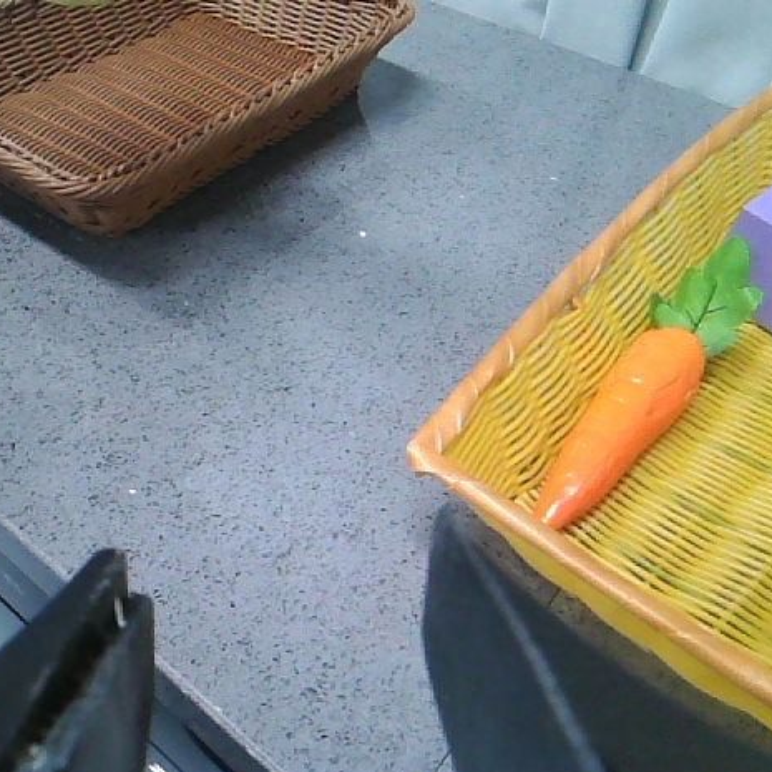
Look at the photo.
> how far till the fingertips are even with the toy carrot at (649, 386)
26.4 cm.
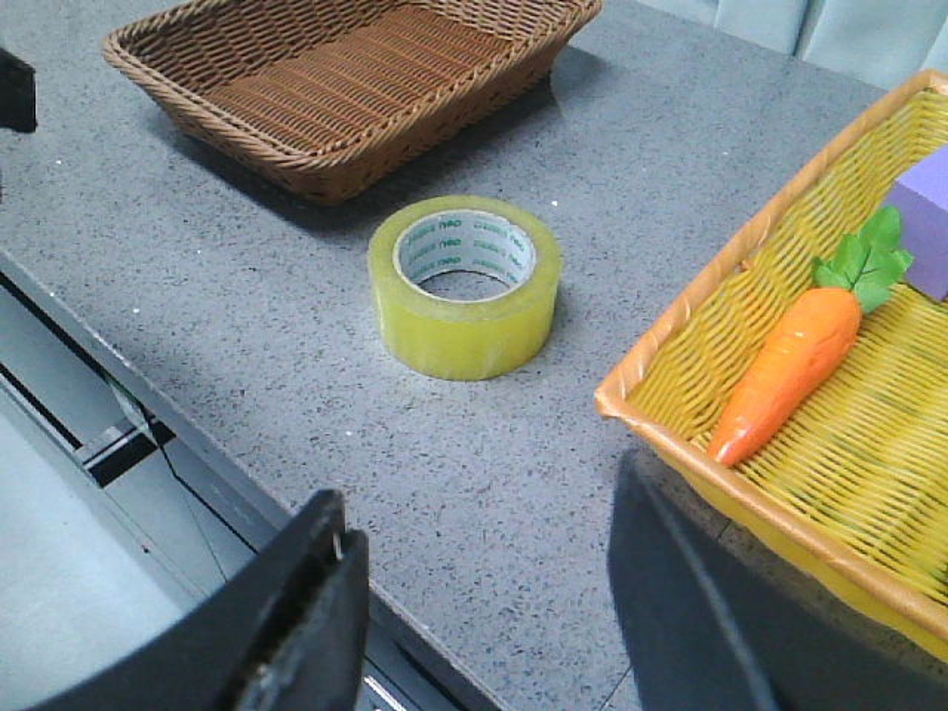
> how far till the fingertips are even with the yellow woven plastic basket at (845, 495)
21.6 cm.
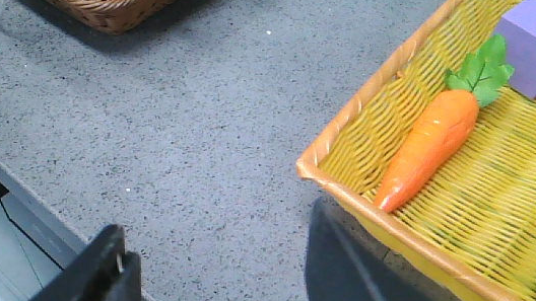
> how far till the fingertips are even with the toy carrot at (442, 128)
26.2 cm.
